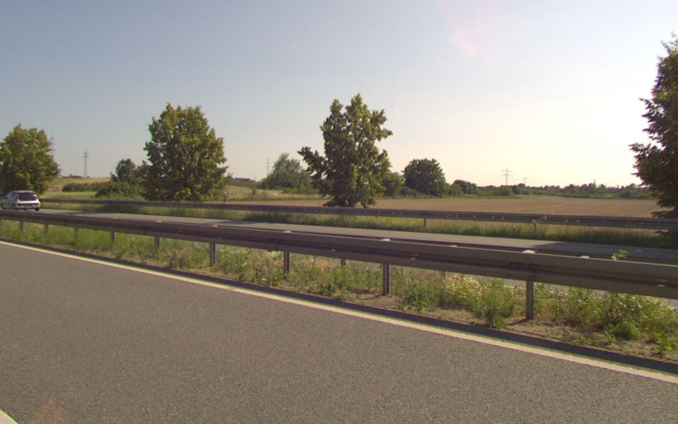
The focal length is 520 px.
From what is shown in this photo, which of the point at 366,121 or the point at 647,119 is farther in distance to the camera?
the point at 366,121

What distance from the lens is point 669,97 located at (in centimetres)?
1569

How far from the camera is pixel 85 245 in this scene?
12.6 meters

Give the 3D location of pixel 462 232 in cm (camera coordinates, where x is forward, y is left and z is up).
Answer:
(1784, -415, -65)

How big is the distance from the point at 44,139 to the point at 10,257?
5319 cm

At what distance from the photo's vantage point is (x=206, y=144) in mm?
35230

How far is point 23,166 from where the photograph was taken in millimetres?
54083

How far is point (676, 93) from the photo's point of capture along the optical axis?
1536 cm

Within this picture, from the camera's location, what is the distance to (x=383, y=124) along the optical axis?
2649cm

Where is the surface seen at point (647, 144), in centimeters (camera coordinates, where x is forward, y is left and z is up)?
(1788, -1042, 225)

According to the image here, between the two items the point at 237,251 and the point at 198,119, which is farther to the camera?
the point at 198,119

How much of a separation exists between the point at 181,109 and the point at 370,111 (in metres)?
16.3

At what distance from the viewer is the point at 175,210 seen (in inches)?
1150

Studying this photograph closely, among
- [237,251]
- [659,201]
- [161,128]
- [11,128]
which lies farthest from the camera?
[11,128]

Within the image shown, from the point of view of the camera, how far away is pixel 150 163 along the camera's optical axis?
3625 cm

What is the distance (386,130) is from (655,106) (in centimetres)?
1246

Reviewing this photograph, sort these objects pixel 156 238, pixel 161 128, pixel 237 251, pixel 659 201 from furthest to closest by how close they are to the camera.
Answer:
pixel 161 128, pixel 659 201, pixel 237 251, pixel 156 238

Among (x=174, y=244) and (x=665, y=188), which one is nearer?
(x=174, y=244)

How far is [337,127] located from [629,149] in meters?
12.7

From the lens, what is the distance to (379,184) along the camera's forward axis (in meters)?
26.3

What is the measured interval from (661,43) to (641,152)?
3636mm

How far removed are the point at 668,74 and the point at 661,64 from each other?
2.31 ft

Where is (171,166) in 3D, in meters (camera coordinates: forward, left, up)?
(35.22, 11.51, 3.01)
